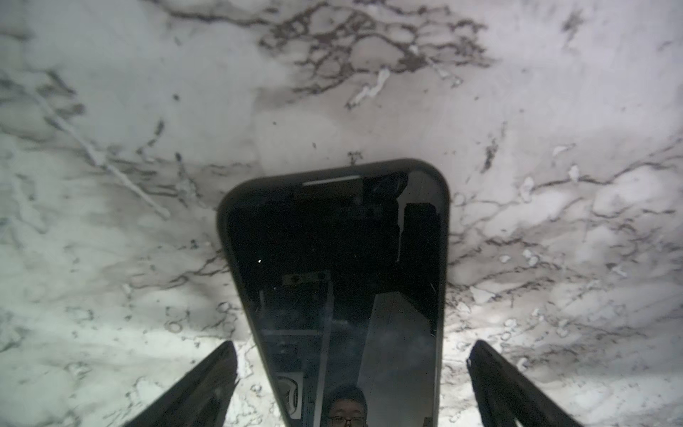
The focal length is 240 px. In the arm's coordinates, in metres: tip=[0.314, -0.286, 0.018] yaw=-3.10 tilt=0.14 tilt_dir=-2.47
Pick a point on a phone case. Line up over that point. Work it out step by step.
Phone case: at (222, 228)
Going straight down, the gripper lands at: (346, 339)
Offset right in the image ≈ -0.041 m
Offset up in the image ≈ 0.049 m
Image right, in the arm's axes = (cos(yaw), sin(yaw)) = (cos(-3.10), sin(-3.10)) = (-0.999, -0.042)
Image up, in the arm's axes = (-sin(yaw), cos(yaw)) = (0.042, -0.999)
Move = offset right × image right + offset up × image up = -0.041 × (-0.999, -0.042) + 0.049 × (0.042, -0.999) = (0.043, -0.047) m
Target = tip + move = (0.314, -0.286) + (0.043, -0.047) = (0.357, -0.333) m
Distance to move = √(0.043² + (-0.047)²) = 0.064 m
Lined up to begin with (within 0.02 m)? 0.064 ≥ 0.02, so no
